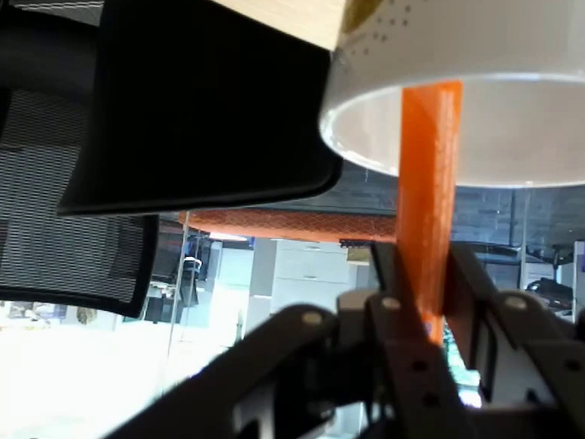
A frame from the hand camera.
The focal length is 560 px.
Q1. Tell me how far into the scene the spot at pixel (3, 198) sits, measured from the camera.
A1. About 1303mm from the camera.

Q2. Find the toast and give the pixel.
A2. This photo doesn't show any toast.

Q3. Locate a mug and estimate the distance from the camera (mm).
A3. (526, 33), 102mm

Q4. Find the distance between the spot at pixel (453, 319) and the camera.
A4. I'd estimate 148mm.

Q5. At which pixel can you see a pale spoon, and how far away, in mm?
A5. The camera can't see the pale spoon from here.

